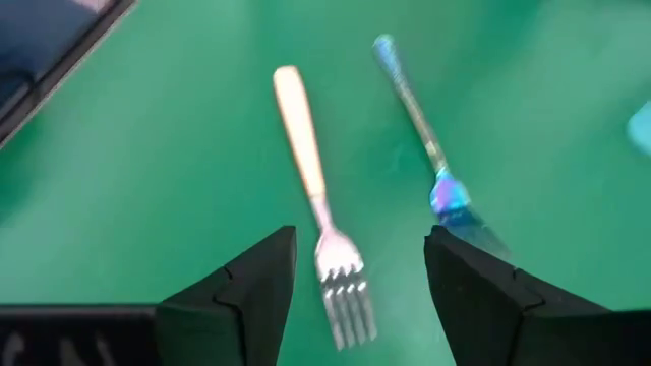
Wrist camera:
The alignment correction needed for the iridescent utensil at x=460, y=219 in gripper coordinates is 8 centimeters right and 5 centimeters down.
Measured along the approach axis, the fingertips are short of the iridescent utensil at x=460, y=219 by 12 centimeters.
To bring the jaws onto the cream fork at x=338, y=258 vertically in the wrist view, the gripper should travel 6 centimeters down.
